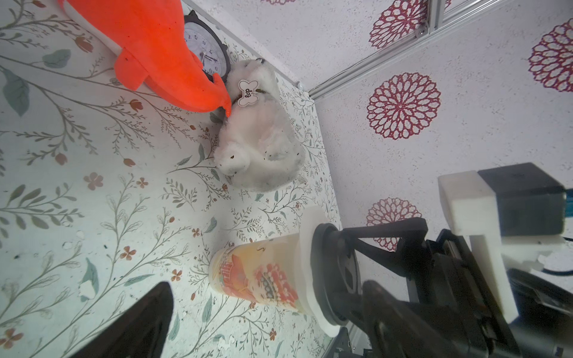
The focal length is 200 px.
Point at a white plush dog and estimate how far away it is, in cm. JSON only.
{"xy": [260, 145], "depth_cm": 27.8}
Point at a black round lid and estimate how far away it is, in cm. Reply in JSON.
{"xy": [329, 269], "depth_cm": 18.6}
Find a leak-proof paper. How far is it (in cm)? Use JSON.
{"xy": [309, 223], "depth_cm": 20.8}
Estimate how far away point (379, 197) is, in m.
0.725
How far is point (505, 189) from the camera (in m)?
0.114
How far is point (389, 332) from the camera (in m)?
0.082
